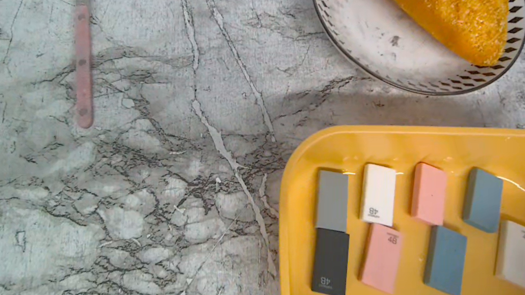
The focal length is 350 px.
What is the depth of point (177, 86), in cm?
32.0
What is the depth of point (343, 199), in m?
0.279
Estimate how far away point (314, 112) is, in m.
0.317
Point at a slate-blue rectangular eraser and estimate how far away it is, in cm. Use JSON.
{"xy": [484, 190], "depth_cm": 28.5}
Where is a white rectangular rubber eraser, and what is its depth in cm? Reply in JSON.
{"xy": [380, 177], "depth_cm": 28.4}
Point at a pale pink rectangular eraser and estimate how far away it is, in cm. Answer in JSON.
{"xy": [428, 177], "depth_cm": 28.5}
